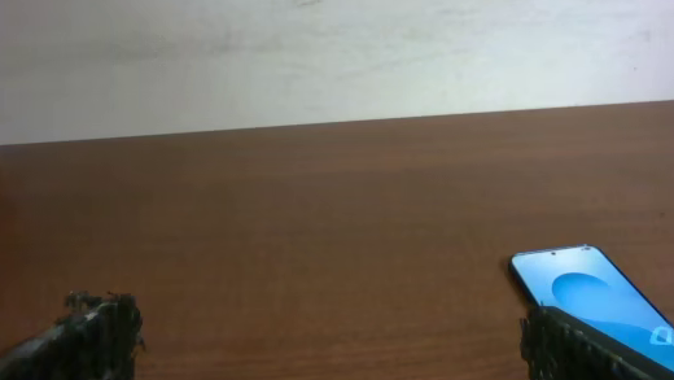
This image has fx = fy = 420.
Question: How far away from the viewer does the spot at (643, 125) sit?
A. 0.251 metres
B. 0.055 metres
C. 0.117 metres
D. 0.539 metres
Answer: D

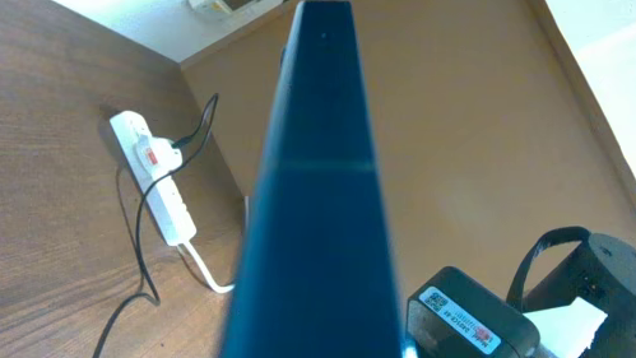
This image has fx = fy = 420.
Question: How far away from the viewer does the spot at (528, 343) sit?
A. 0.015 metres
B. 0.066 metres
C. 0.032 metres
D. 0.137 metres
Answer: D

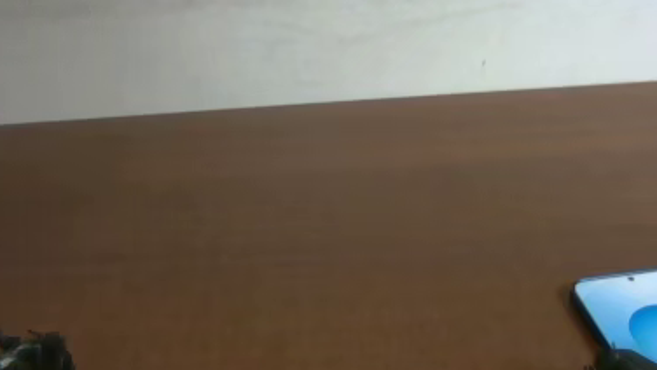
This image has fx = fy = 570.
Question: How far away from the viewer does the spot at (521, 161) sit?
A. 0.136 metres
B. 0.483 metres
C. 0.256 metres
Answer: B

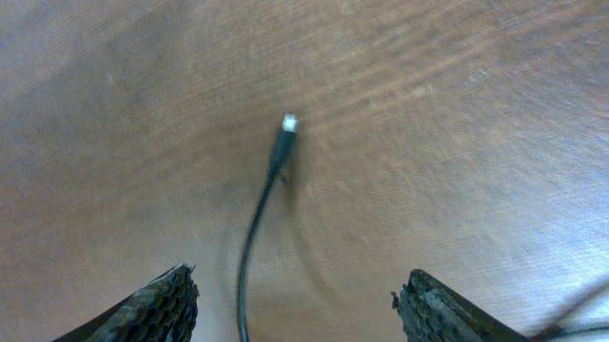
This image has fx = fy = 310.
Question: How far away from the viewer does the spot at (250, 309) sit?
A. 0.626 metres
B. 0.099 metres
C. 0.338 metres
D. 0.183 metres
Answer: D

